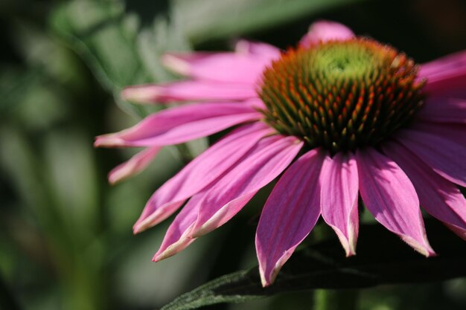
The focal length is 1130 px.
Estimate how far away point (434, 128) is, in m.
0.220
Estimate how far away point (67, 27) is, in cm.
26.1
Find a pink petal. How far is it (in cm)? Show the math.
Pixel: (181, 125)
Edges: (94, 143), (260, 113)
Apparent size = √((260 - 94)² + (143 - 113)²) = 169 px
Physical size ≈ 3.3 cm
Depth = focal length × physical size / apparent size = 1130 × 3.3 / 169 = 22.1 cm
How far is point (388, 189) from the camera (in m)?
0.197
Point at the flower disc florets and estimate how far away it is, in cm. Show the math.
Pixel: (342, 93)
Edges: (261, 97), (422, 87)
Apparent size = √((422 - 261)² + (97 - 87)²) = 161 px
Physical size ≈ 3.2 cm
Depth = focal length × physical size / apparent size = 1130 × 3.2 / 161 = 22.5 cm
